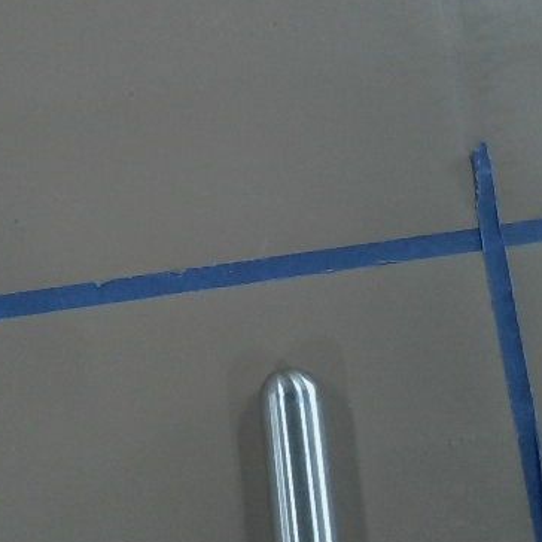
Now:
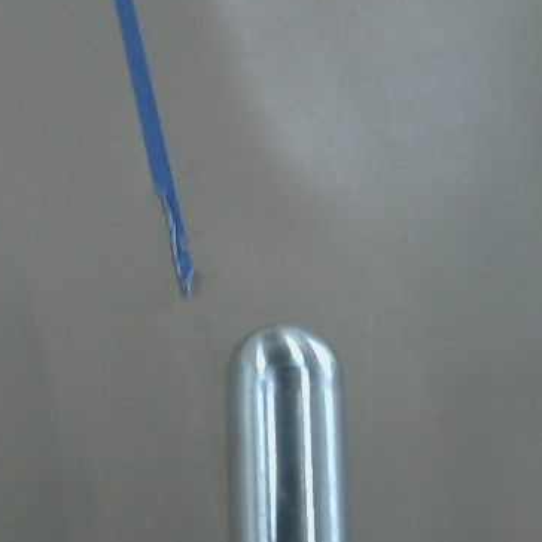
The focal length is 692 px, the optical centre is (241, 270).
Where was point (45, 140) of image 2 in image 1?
out of view
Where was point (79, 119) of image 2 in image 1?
out of view
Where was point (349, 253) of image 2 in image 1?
out of view
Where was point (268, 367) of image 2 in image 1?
moved
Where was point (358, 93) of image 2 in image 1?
out of view
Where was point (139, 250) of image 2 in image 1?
out of view
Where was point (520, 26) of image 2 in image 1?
out of view
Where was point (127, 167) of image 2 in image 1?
out of view
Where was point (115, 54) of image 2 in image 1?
out of view
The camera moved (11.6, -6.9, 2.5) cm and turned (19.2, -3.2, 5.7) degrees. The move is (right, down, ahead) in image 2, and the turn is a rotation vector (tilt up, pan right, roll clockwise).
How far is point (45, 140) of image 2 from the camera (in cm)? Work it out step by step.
Same point in image 1: out of view, so can't triangulate
Depth by eye ≈ 34.8 cm
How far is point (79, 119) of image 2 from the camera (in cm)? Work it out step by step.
Same point in image 1: out of view, so can't triangulate
Depth by eye ≈ 35.3 cm
